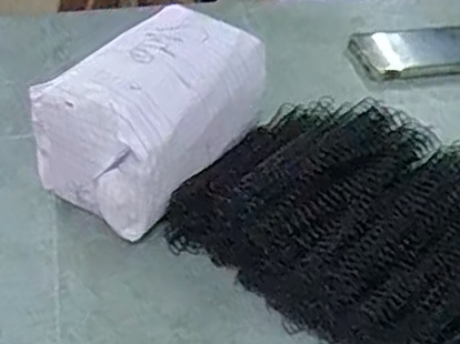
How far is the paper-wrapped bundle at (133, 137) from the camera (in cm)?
56.6
